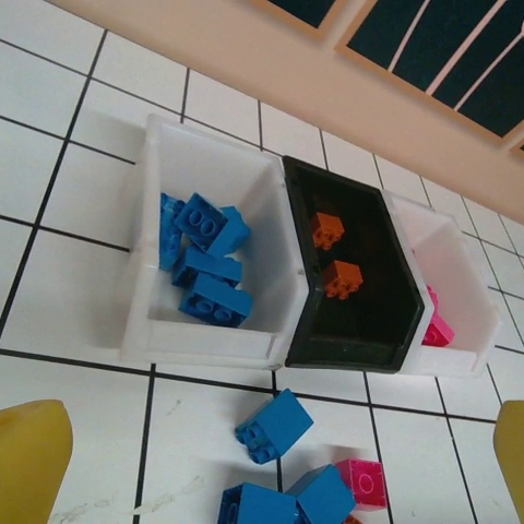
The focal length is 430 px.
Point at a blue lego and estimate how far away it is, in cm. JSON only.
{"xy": [278, 425], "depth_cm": 29.8}
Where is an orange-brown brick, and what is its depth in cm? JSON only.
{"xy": [344, 281], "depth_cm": 41.2}
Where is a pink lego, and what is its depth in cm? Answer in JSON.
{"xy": [362, 475], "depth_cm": 32.1}
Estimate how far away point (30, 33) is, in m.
0.428
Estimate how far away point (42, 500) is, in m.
0.084
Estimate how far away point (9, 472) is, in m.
0.074
